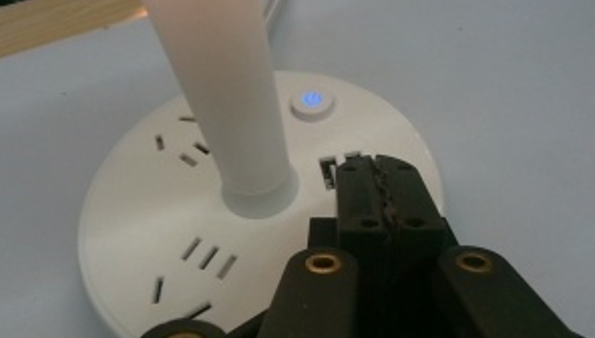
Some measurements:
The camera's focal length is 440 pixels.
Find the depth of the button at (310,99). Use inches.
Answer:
Approximately 6.3 inches
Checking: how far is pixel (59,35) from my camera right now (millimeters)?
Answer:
Approximately 287 millimeters
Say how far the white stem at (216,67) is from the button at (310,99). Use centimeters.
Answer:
Approximately 7.0 centimeters
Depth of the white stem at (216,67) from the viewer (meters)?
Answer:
Approximately 0.093 meters
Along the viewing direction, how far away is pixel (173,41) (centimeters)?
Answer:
Approximately 9.0 centimeters
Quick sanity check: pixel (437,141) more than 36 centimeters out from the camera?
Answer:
No
